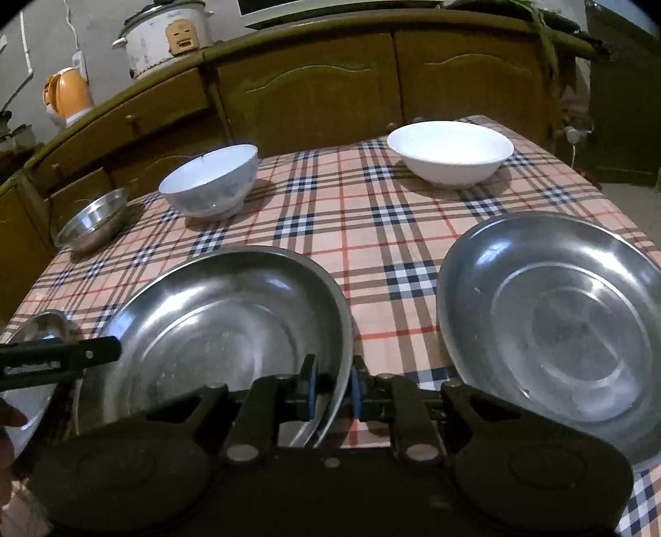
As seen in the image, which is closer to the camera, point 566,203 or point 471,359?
point 471,359

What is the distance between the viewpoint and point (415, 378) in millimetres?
169

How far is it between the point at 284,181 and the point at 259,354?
29.0 cm

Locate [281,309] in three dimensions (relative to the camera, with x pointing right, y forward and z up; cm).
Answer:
(-3.3, 19.9, -1.3)

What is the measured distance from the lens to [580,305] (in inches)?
6.80

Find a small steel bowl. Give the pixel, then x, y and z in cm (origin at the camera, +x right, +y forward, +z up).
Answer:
(93, 218), at (-44.0, 43.1, 13.1)

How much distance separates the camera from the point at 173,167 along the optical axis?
658mm

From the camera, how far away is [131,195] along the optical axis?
0.702 m

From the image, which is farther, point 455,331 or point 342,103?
point 342,103

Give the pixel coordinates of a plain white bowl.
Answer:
(449, 157)

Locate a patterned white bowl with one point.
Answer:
(209, 182)

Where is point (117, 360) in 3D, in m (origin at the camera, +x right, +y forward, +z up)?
(-0.155, 0.179, -0.052)

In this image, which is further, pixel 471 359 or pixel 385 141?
pixel 385 141

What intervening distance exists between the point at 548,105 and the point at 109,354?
0.879m

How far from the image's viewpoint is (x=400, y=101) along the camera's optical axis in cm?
54.9

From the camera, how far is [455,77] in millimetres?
495

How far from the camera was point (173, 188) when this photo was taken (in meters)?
0.340

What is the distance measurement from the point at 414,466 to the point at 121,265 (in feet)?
1.351

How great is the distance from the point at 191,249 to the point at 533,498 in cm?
35.4

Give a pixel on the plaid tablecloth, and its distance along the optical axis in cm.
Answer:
[372,231], 28.6 cm

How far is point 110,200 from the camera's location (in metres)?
0.435
